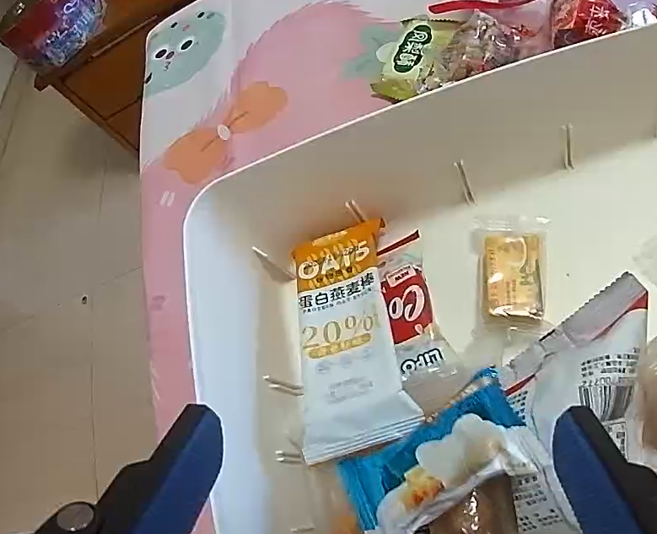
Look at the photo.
Which is at a greater distance from the camera, the point at 46,373 or the point at 408,200?
I'd go with the point at 46,373.
Range to the point at 68,346?
It's about 1.32 metres away.
What's the camera's distance to the point at 43,319?
I'd estimate 1.42 metres.
